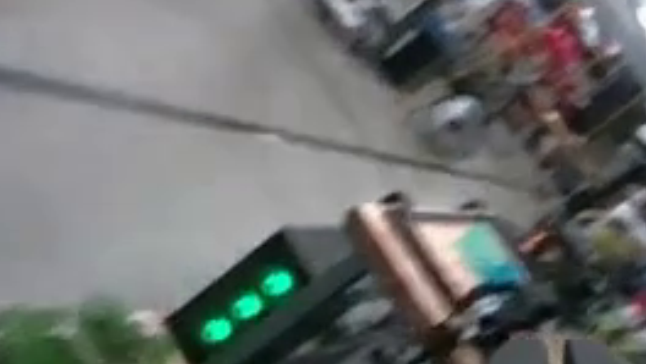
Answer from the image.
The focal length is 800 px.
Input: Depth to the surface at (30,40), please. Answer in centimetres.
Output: Estimated at 296.3 cm.
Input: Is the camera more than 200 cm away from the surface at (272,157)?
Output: yes
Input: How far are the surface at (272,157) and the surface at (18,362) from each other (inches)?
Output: 128.1 in or so.
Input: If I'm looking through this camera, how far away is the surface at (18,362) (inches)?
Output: 24.3 in, roughly.
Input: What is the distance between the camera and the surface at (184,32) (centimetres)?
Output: Depth: 402.7 cm.
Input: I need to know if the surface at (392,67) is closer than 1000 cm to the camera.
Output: yes
